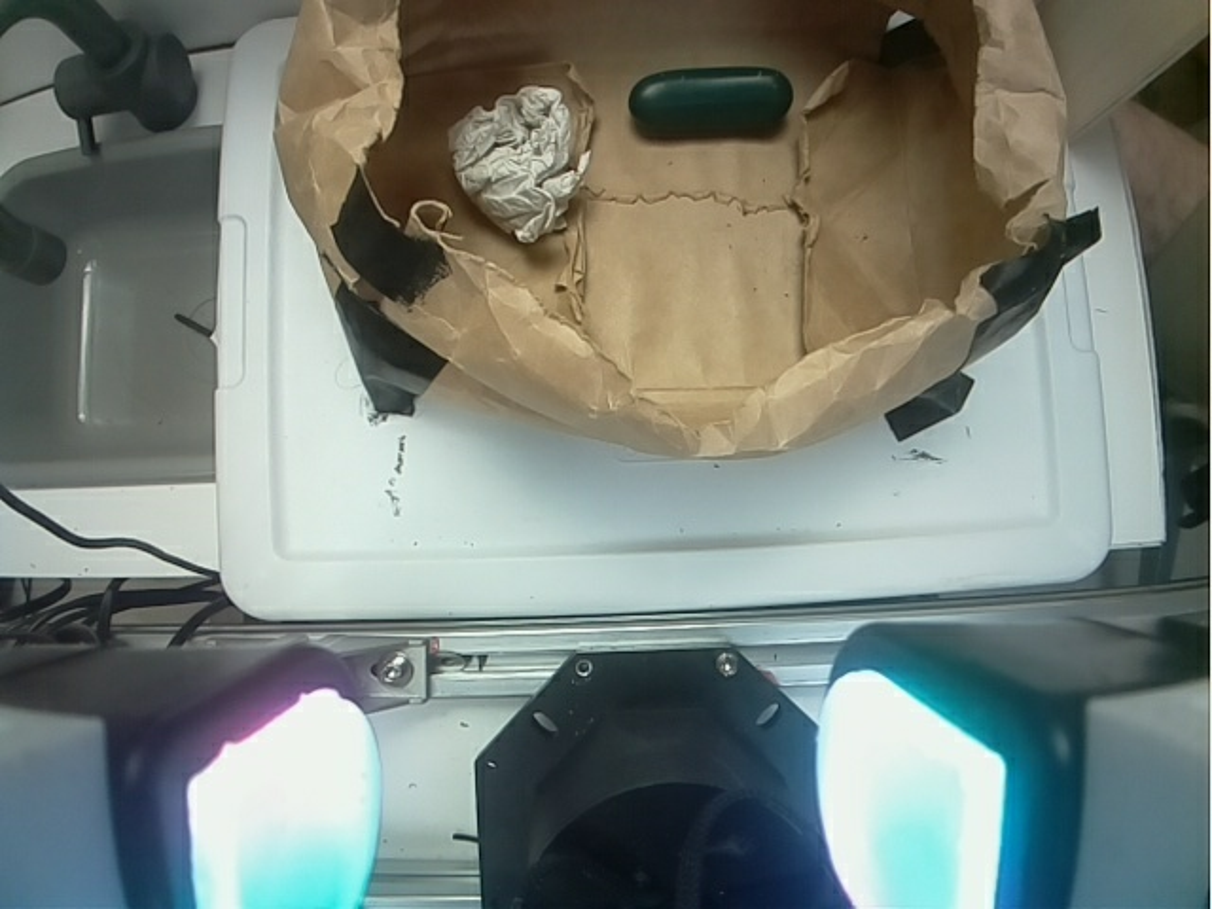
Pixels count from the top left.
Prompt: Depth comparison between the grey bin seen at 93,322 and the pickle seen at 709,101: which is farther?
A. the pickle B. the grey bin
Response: B

